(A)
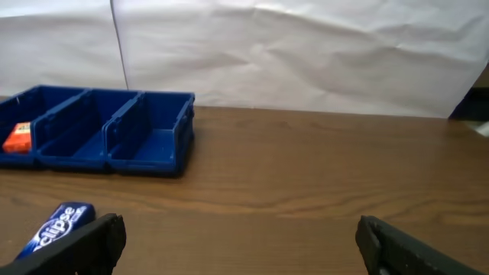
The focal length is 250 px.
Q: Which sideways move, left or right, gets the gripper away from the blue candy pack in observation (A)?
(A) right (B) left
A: A
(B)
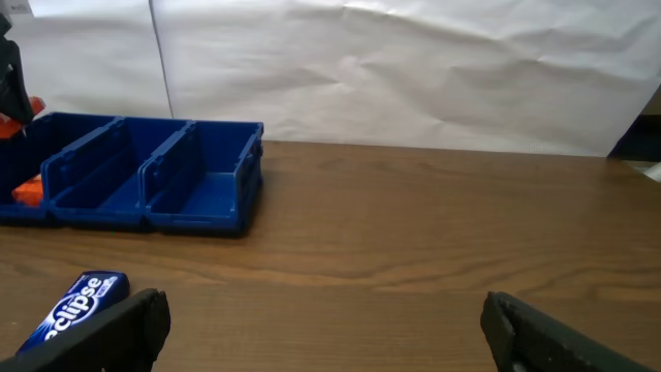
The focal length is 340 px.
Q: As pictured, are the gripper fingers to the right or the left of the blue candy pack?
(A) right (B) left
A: A
